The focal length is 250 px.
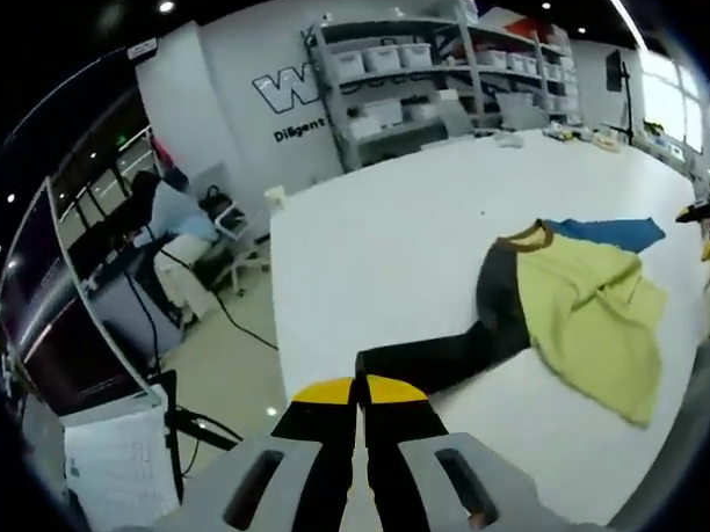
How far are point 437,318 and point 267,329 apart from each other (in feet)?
4.54

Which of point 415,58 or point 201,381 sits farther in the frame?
point 415,58

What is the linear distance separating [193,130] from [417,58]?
2114 millimetres

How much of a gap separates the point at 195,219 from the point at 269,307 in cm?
85.7

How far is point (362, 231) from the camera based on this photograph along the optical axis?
564 mm

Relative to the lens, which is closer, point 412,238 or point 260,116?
point 412,238

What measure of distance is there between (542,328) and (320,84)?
8.693ft

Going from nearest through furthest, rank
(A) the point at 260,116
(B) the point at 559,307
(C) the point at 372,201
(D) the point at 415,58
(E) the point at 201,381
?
(B) the point at 559,307, (C) the point at 372,201, (E) the point at 201,381, (D) the point at 415,58, (A) the point at 260,116

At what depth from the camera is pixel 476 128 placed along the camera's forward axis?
208.2 cm

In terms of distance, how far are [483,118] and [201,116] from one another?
2781 mm

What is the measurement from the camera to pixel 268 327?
149.4cm

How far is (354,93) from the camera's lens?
213.9 cm

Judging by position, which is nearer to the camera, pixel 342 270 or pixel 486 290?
pixel 486 290

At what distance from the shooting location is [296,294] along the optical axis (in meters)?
0.45

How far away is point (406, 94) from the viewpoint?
227.4 cm

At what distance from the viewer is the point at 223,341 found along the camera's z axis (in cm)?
147.6

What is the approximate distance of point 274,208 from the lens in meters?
0.80

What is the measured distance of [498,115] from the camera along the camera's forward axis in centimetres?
205.3

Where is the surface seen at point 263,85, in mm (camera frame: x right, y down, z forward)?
(-909, -1772, 1823)

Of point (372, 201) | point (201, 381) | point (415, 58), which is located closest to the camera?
point (372, 201)

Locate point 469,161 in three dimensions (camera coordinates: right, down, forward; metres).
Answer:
(0.413, -0.380, 0.772)

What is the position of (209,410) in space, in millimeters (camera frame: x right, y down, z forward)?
(-850, 838, 1064)

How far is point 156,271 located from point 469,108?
3.33 m
